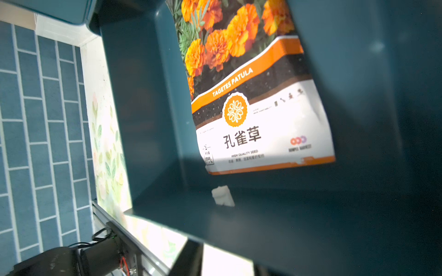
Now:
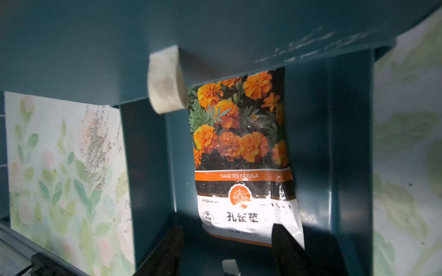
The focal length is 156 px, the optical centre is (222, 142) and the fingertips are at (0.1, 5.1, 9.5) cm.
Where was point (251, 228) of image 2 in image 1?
[253, 150]
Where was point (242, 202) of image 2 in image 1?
[238, 117]
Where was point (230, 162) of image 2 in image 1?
[220, 71]
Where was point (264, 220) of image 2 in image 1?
[267, 132]
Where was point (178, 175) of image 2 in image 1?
[179, 117]
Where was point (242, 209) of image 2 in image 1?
[240, 127]
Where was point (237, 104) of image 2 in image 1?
out of view
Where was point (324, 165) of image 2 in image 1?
[356, 8]
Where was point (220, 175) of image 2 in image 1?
[213, 94]
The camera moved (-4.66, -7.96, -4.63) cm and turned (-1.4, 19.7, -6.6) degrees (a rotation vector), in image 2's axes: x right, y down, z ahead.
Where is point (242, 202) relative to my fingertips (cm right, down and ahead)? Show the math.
Match in image 1: (238, 117)
Lens distortion: small
With the camera's turn undone = (238, 117) rotated by (1.4, -19.7, 6.6) degrees = (187, 111)
Shift in y = 111 - 202 = -91 px
Pixels from centre = 111 - 142 = -31 px
Depth = (focal length × move down - pixels from centre × move ahead) / shift = (156 × (-7.96) - (-31) × (-4.63)) / (-91) = (-1241.76 - 143.53) / (-91) = -1385.29 / (-91) = 15.2 cm
Right of the camera ≈ 2.0 cm
Down from the camera ≈ 5.5 cm
Offset = (right, down, depth) - fingertips = (2.0, 5.5, 15.2) - (0.1, 5.1, 9.5) = (1.9, 0.4, 5.7) cm
If I closed now, would that point be between the fingertips? no
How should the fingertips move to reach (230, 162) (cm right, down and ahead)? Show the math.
Match in image 1: (220, 71)
Lens distortion: small
With the camera's turn undone = (220, 71) rotated by (1.4, -19.7, 6.6) degrees = (173, 59)
Shift in y = 59 - 162 = -103 px
Pixels from centre = 59 - 142 = -83 px
Depth = (focal length × move down - pixels from centre × move ahead) / shift = (156 × (-7.96) - (-83) × (-4.63)) / (-103) = (-1241.76 - 384.29) / (-103) = -1626.05 / (-103) = 15.8 cm
Right of the camera = (x - centre x) × depth / focal length = (230 - 222) × 15.8 / 156 = 0.8 cm
Down from the camera = (y - centre y) × depth / focal length = (162 - 142) × 15.8 / 156 = 2.0 cm
Offset = (right, down, depth) - fingertips = (0.8, 2.0, 15.8) - (0.1, 5.1, 9.5) = (0.7, -3.1, 6.3) cm
If I closed now, would that point be between the fingertips? no
